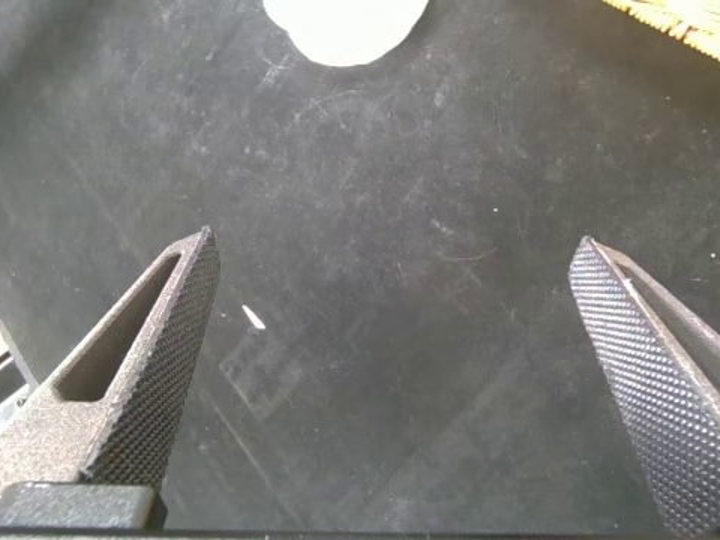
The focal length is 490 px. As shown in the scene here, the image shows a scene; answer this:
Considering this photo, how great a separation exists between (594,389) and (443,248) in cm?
10.4

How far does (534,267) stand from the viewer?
25.1 centimetres

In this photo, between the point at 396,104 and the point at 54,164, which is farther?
the point at 54,164

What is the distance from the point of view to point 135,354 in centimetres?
8.7

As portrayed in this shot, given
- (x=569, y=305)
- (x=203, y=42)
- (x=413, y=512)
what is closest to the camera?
(x=569, y=305)

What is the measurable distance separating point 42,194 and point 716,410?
1.608 ft

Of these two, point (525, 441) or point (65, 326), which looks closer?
point (525, 441)

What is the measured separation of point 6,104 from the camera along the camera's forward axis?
45.7 cm

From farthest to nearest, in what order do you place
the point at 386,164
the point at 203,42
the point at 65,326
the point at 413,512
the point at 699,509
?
the point at 65,326
the point at 203,42
the point at 386,164
the point at 413,512
the point at 699,509

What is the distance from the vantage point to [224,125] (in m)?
0.347

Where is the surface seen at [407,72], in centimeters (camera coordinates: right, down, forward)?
(2.8, -11.8, 29.2)

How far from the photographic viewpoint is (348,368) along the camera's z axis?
0.946 feet

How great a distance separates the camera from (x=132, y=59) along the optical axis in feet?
1.297

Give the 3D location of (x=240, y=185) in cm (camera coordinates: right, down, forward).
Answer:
(-8.2, -5.8, 33.6)

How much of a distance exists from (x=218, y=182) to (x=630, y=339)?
30.0cm

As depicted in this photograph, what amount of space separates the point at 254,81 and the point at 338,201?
11.4 centimetres

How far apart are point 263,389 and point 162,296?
222 mm

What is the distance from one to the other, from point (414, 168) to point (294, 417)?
16.7 centimetres

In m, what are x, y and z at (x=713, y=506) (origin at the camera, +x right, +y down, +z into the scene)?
(0.055, 0.037, 0.075)

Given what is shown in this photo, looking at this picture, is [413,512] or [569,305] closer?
[569,305]

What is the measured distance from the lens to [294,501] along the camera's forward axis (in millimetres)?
293

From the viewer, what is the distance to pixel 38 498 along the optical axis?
6.3 centimetres

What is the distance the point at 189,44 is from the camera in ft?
1.217
